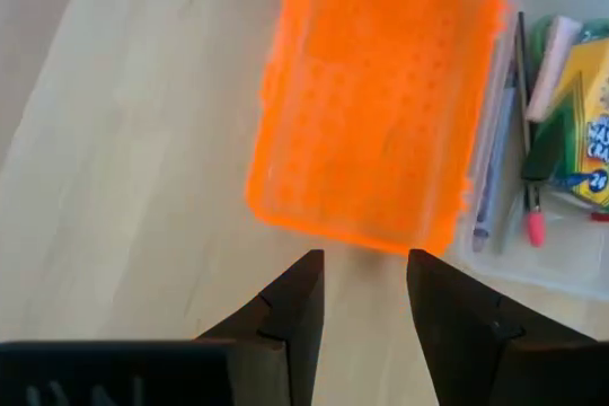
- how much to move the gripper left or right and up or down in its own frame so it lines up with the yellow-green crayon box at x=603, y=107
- right: 16.8 cm; up: 3.6 cm
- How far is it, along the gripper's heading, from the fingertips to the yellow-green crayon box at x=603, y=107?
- around 14.9 cm
